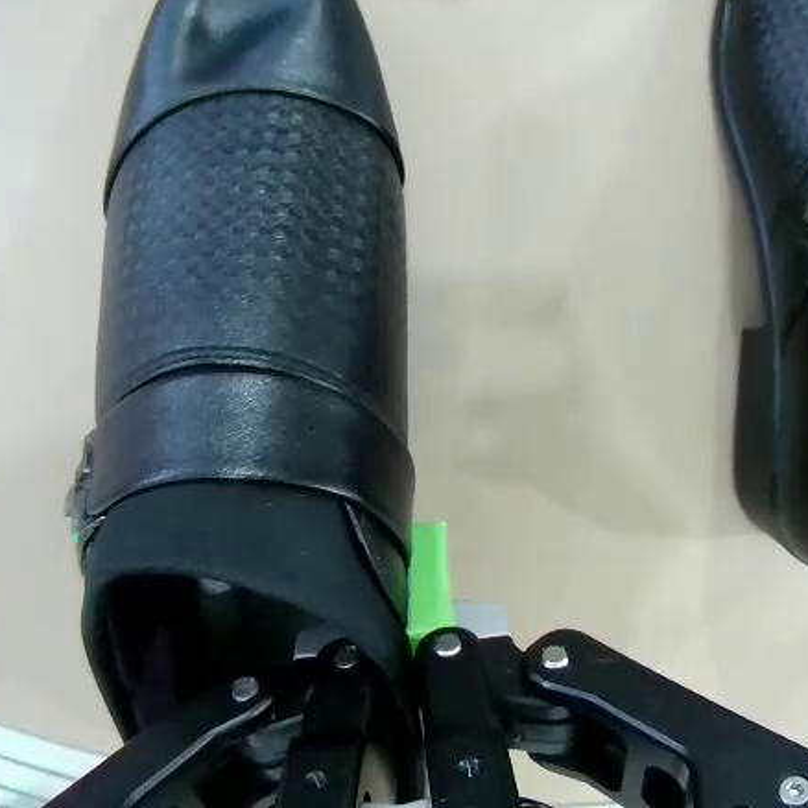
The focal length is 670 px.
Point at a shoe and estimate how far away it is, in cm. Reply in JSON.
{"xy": [244, 493], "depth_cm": 11.1}
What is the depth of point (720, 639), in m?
0.22
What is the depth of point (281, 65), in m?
0.14
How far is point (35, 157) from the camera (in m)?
0.20
